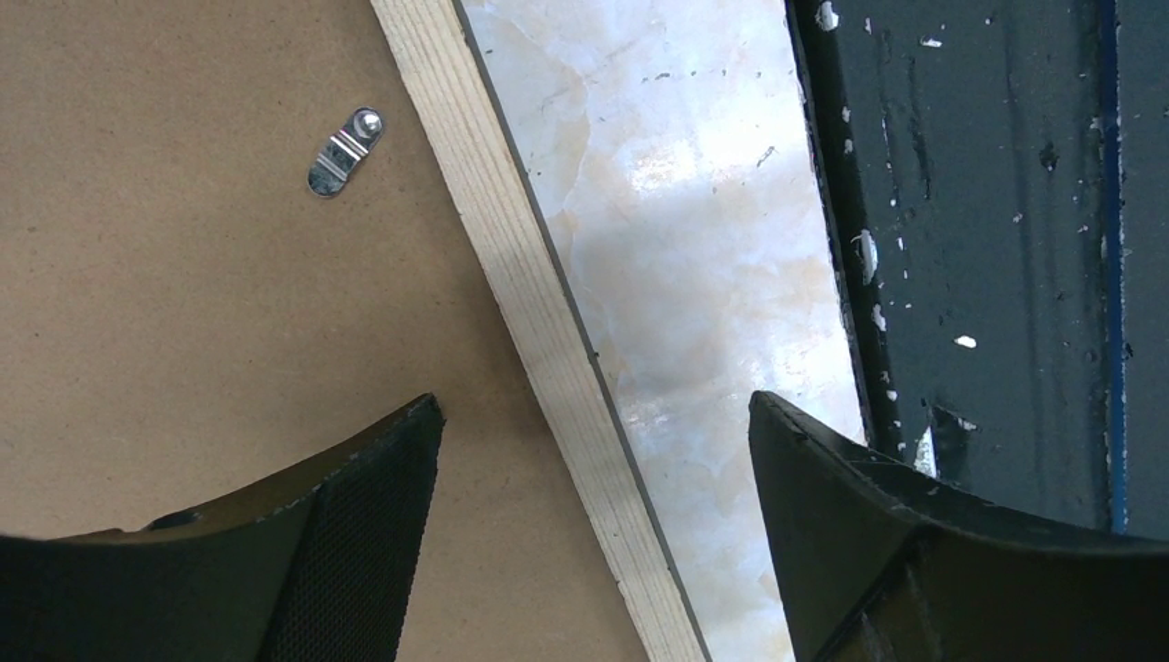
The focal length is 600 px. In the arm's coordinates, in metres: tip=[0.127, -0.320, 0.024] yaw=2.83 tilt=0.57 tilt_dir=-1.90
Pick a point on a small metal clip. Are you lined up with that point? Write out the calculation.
Small metal clip: at (350, 144)
Where the gripper would land: (594, 408)
Offset right in the picture ≈ -0.055 m
Offset up in the picture ≈ 0.063 m
Picture right, in the arm's axes = (cos(yaw), sin(yaw)) = (cos(2.83), sin(2.83)) = (-0.952, 0.307)
Picture up, in the arm's axes = (-sin(yaw), cos(yaw)) = (-0.307, -0.952)
Move = offset right * picture right + offset up * picture up = -0.055 * (-0.952, 0.307) + 0.063 * (-0.307, -0.952) = (0.033, -0.077) m
Goal = tip + move = (0.127, -0.320) + (0.033, -0.077) = (0.160, -0.397) m
Length of the move = sqrt(0.033^2 + (-0.077)^2) = 0.084 m
Lined up (within 0.02 m)? 0.084 >= 0.02, so no
